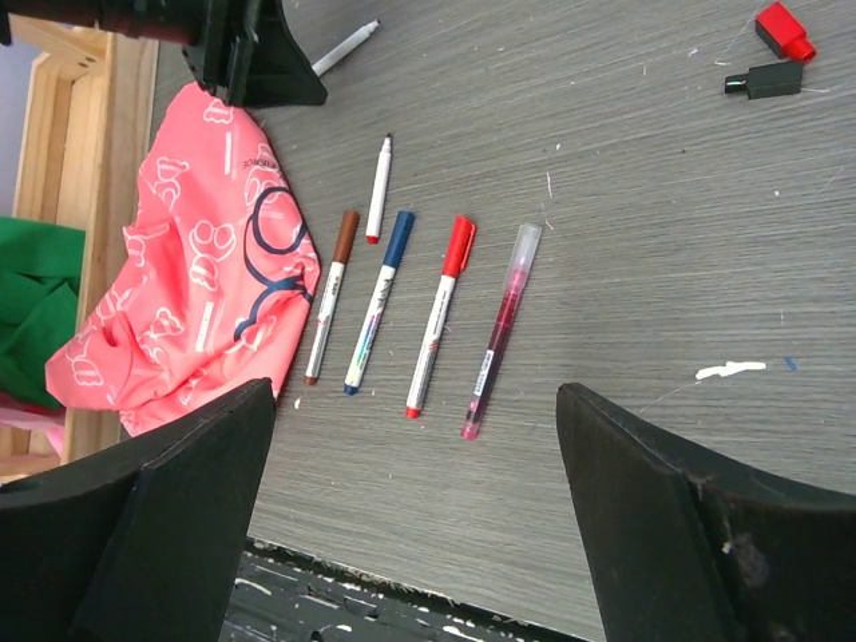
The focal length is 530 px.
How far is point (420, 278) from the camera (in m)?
0.378
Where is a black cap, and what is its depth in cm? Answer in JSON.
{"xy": [780, 79], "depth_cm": 25.9}
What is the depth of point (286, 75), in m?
0.378
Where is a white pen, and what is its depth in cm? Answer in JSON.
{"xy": [379, 193], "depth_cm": 40.1}
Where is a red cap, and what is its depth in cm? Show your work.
Position in the image: (464, 228)
Endpoints: (452, 275), (467, 219)
Span in the image = sqrt((467 - 452)^2 + (275 - 219)^2) = 58 px
Actual span: about 3.9 cm
Distance = focal length * actual span / span in the image = 530 * 3.9 / 58 = 35.6 cm
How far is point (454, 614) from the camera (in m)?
0.333
